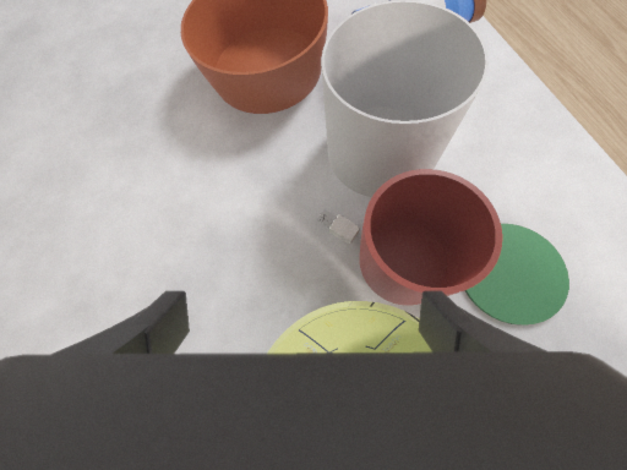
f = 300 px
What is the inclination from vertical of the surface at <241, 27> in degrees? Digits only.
12
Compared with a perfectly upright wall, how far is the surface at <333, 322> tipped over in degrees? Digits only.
25
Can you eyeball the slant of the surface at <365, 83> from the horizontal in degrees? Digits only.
89
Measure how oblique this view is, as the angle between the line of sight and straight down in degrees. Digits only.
20
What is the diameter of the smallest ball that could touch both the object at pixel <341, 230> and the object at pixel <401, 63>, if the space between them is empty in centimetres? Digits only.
3.3
